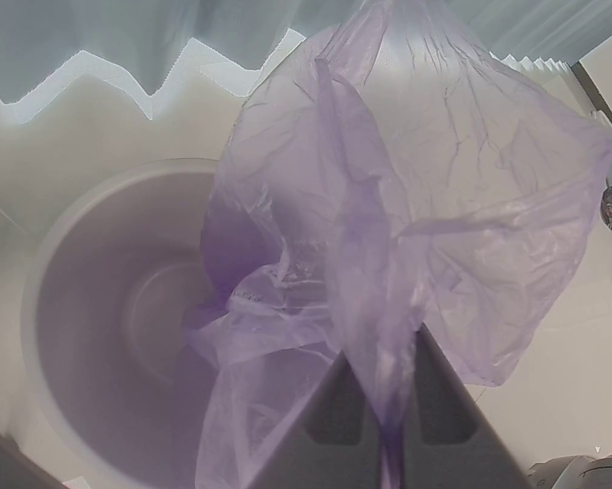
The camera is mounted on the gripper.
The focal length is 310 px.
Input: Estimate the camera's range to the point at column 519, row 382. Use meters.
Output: 0.585m
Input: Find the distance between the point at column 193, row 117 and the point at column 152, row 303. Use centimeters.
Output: 28.6cm
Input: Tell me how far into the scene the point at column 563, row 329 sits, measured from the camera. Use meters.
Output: 0.679m
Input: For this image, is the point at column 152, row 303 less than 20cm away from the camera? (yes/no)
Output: no
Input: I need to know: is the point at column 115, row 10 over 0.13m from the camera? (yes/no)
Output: yes
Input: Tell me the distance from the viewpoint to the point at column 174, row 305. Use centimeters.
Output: 42.7cm
